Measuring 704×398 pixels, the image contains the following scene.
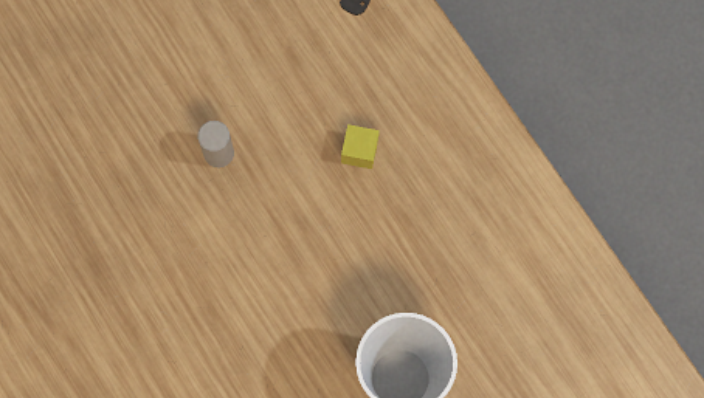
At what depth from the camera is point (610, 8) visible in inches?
83.90

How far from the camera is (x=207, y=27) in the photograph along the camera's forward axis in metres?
1.185

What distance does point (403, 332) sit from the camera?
1.062 meters

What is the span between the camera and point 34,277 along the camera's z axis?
113.1 cm

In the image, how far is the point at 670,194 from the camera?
2.063 m

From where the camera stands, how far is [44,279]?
44.54 inches

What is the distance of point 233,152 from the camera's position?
45.27 inches

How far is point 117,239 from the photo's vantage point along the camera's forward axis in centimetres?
114.0
